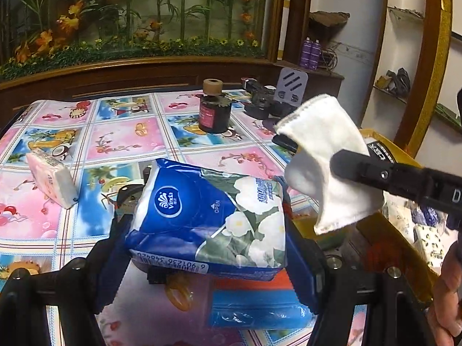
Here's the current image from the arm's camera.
Q: From this photo, how wide is the dark bottle seen at <216, 105>? (Unit: centimeters) No need to be exact.
A: 5
Q: Before I go further, how long is the dark bottle seen at <216, 105>? (Unit: centimeters) No need to be exact.
A: 9
Q: Hey, which is nearer the camera, the blue floral pack seen at <198, 220> or the dark bottle seen at <216, 105>?
A: blue floral pack
